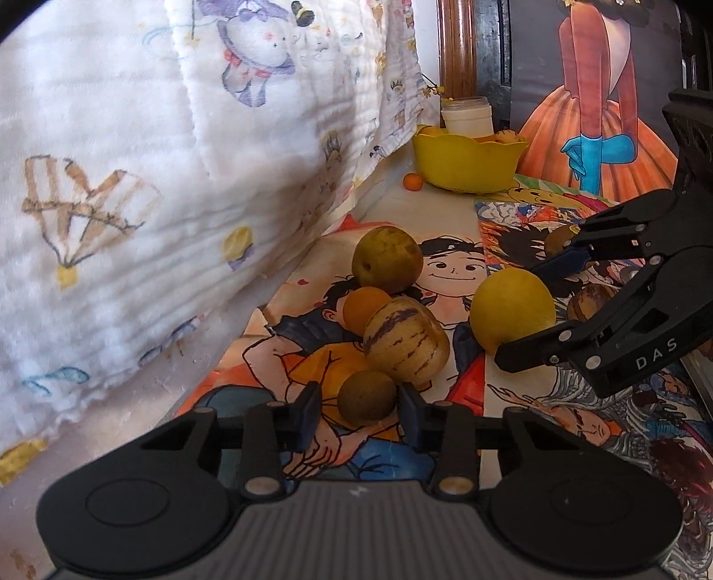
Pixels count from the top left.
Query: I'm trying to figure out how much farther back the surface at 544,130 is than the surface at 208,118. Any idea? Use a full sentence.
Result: The front-to-back separation from the surface at 208,118 back to the surface at 544,130 is 62.6 cm.
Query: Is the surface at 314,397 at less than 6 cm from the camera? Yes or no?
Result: No.
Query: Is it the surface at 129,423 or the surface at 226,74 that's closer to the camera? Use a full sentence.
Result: In the comparison between the surface at 129,423 and the surface at 226,74, the closer to the camera is the surface at 226,74.
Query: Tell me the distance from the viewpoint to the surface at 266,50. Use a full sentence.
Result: Relative to the camera, the surface at 266,50 sits at a depth of 9.2 cm.
